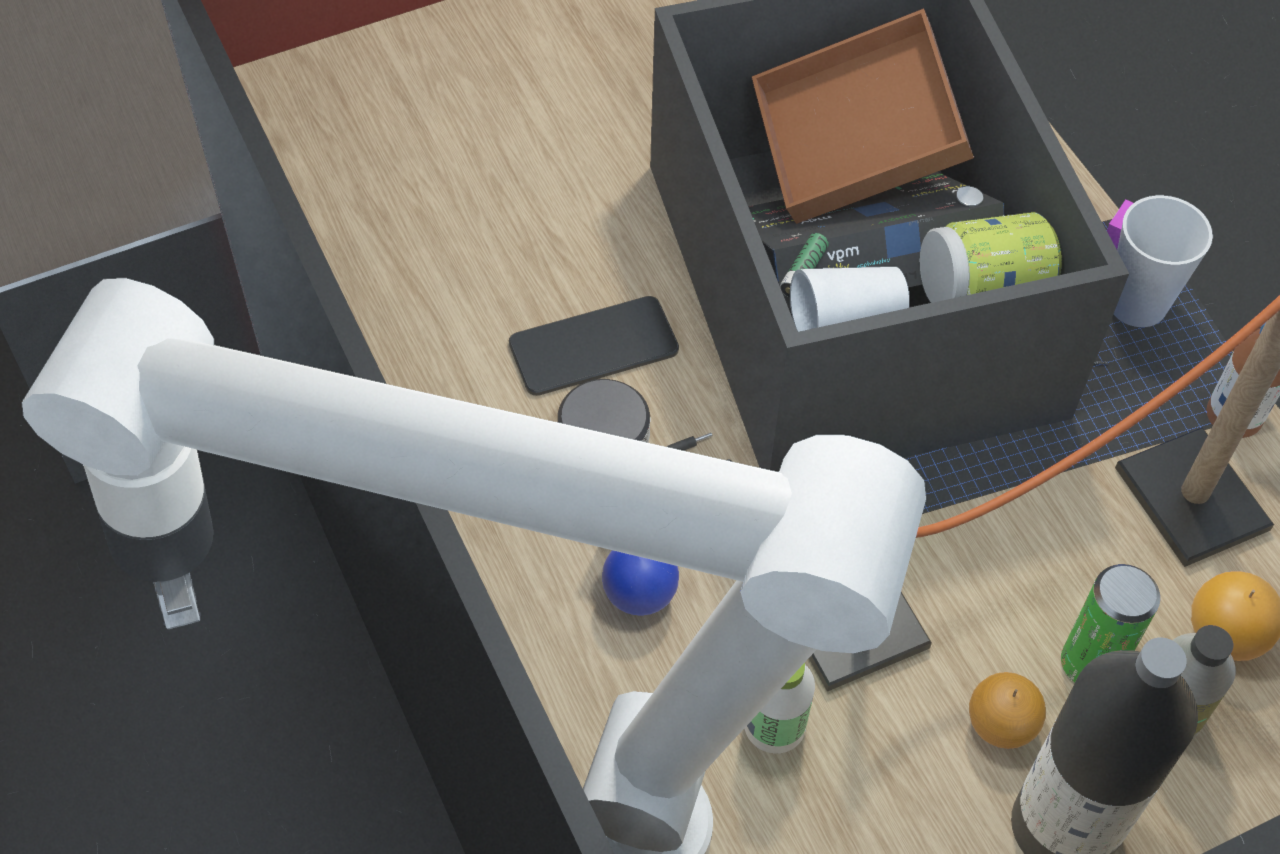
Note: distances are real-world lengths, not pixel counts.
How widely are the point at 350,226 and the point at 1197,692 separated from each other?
36.19 inches

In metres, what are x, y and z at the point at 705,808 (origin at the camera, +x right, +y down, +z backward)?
(0.052, 0.304, -1.428)

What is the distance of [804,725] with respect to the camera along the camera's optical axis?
1.47 meters

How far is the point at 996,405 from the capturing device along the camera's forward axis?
161.9 cm

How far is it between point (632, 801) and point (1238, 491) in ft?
2.21

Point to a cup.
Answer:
(845, 294)

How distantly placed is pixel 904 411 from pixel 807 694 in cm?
29.3

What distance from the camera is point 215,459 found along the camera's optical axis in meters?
2.51

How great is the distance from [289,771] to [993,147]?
1189 mm

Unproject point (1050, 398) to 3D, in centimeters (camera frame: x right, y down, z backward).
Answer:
(37.5, -2.6, -163.5)

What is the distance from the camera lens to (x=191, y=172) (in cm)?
223.1

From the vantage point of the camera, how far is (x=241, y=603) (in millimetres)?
2388

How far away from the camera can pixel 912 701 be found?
1520 mm

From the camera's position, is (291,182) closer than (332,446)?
No

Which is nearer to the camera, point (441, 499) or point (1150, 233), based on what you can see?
point (441, 499)

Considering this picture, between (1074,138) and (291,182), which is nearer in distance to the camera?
(291,182)

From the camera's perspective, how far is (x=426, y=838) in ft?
7.26

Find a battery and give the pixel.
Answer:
(806, 259)

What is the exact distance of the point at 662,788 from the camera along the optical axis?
4.188ft
